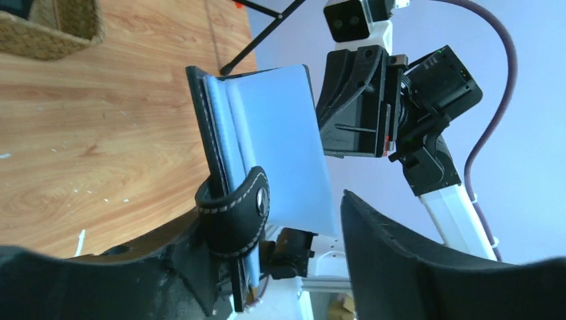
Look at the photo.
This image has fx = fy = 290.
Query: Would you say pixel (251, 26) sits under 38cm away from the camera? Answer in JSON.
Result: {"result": false}
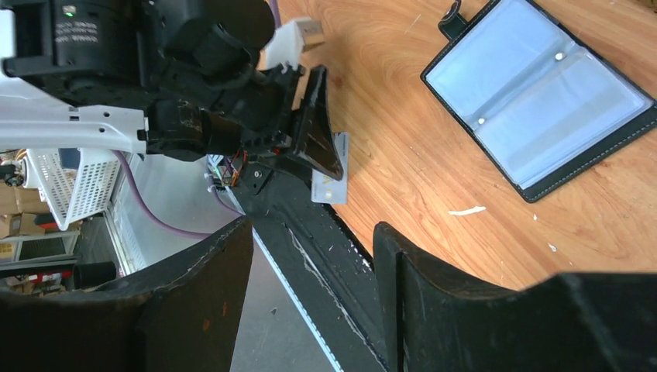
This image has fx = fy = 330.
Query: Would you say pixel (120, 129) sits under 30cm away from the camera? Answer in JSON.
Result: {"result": false}
